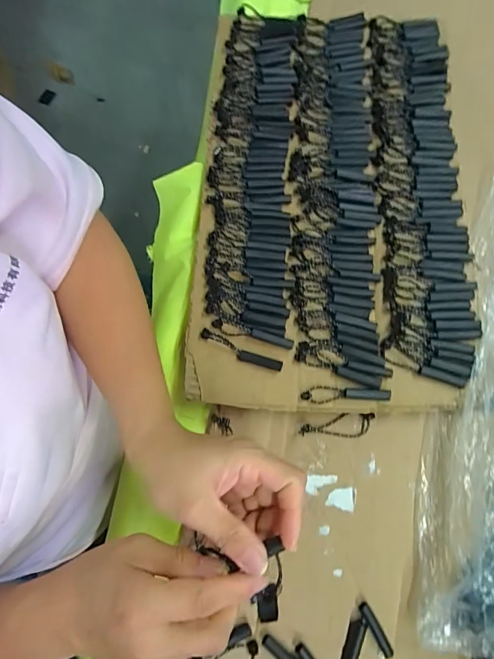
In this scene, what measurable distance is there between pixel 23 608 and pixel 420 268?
15.31 inches

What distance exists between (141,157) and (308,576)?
1.51 meters

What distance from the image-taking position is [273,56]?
429 millimetres

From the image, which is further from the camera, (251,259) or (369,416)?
(251,259)

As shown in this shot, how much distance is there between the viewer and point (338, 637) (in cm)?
28.4

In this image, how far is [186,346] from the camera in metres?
0.34

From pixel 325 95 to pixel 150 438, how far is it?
0.39 m

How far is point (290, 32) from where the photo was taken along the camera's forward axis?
0.44m

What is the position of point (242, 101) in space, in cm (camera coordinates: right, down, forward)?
(-0.5, -23.5, 41.7)

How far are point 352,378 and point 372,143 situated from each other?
0.24m

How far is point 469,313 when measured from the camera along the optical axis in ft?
1.10

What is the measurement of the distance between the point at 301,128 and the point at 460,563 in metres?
0.41

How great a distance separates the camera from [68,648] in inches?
8.37

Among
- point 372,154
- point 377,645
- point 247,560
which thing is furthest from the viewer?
point 372,154

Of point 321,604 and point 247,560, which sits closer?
point 247,560

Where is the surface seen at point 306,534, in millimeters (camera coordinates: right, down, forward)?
(48, 167, 306)

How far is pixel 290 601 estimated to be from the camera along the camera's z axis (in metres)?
0.29

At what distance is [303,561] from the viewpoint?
0.30m

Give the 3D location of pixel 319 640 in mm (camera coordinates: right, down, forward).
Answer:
(56, 239, 283)

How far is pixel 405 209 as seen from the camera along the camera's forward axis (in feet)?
1.23

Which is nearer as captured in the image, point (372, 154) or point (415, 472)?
point (415, 472)

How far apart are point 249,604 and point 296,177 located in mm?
381

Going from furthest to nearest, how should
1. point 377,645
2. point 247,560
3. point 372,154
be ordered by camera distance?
point 372,154 > point 377,645 > point 247,560
